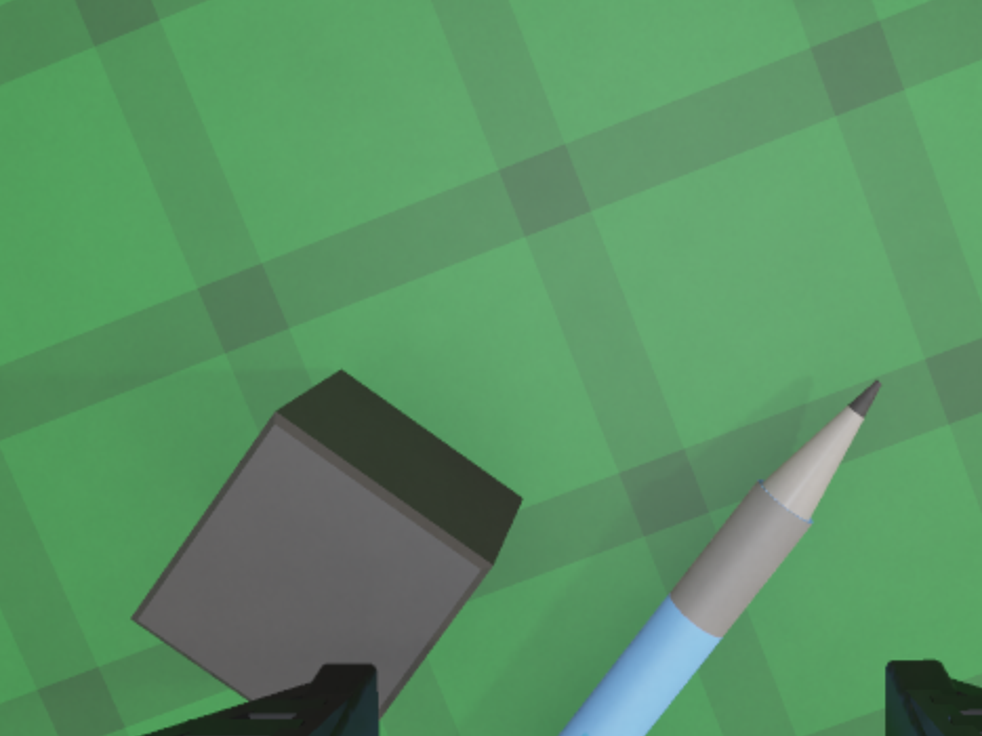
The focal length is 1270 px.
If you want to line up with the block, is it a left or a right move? Easy: left.
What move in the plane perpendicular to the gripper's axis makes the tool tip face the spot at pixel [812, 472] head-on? 0.022 m right and 0.017 m up to line up with the spot at pixel [812, 472].
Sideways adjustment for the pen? 0.007 m right to line up with the pen.
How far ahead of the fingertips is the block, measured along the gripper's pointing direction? Something like 0.011 m.
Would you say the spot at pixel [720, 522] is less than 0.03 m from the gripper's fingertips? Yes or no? No
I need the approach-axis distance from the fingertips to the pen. Around 0.031 m to go.
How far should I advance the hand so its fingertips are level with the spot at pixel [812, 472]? Looks like 0.032 m.
